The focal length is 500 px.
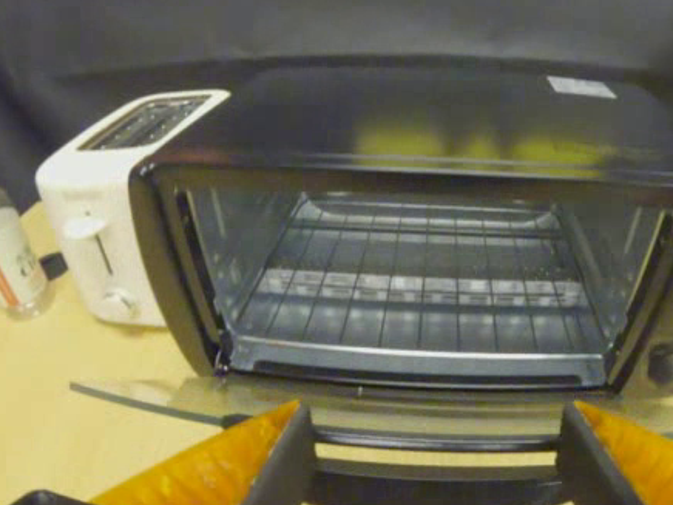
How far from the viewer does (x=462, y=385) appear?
11.76 inches

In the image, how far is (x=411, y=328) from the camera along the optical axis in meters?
0.335

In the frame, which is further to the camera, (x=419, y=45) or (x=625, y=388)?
(x=419, y=45)

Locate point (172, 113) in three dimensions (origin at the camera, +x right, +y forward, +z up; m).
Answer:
(-0.159, 0.432, 0.144)

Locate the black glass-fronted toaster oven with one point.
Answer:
(443, 255)

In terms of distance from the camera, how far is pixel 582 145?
0.228 metres

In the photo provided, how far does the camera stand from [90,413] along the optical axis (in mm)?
332

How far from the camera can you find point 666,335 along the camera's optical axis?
23.2cm

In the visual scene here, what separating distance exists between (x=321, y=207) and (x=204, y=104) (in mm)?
163

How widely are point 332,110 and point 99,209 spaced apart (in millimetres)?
187

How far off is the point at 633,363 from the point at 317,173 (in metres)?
0.221

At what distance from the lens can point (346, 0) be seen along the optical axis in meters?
0.493

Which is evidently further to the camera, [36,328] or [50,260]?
[50,260]

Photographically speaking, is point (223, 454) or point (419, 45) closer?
point (223, 454)

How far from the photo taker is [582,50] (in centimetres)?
48.1

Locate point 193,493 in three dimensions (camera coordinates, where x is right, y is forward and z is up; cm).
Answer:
(-3.7, 10.0, -6.4)

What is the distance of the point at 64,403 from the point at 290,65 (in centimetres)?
46.5

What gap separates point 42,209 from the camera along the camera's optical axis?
62.5 cm
